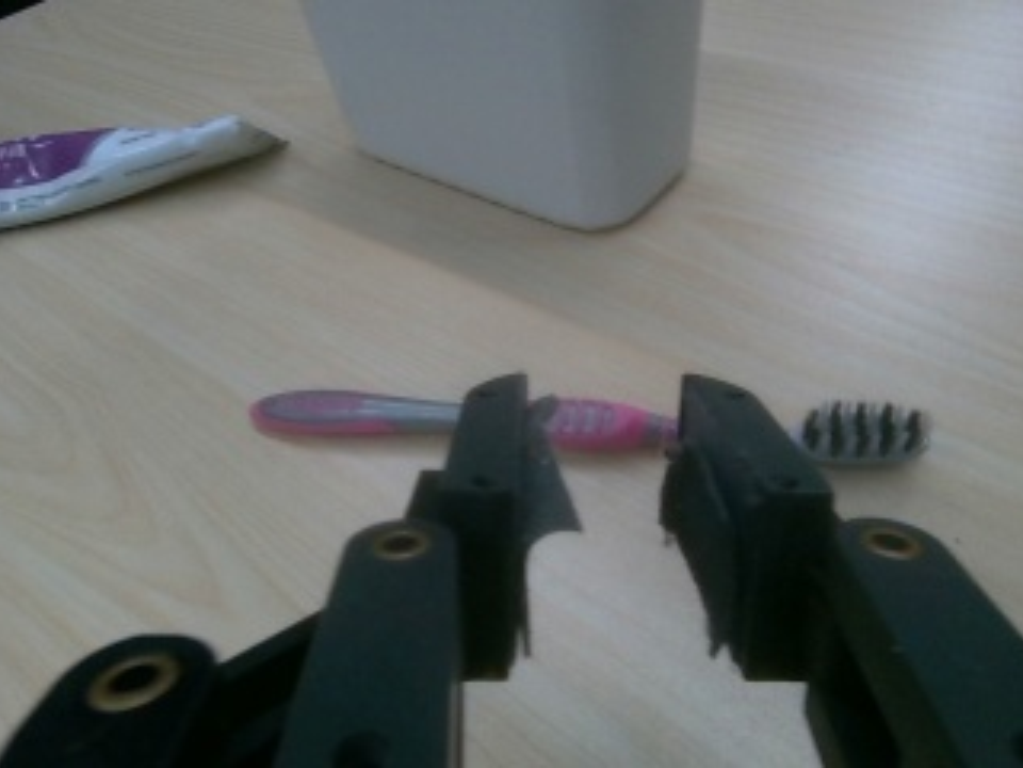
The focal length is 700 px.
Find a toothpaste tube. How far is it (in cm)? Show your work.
Position in the image: (30, 180)
Edge pixels: (59, 136), (75, 212)
Apparent span = sqrt((75 - 59)**2 + (212 - 136)**2) = 78 px
Real span ~ 3.2 cm
Distance = focal length * real span / apparent span = 700 * 3.2 / 78 = 28.7 cm
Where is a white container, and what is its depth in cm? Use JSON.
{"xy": [519, 97], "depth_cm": 21.8}
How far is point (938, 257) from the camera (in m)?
0.223
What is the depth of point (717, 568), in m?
0.081
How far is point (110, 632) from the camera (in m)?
0.170
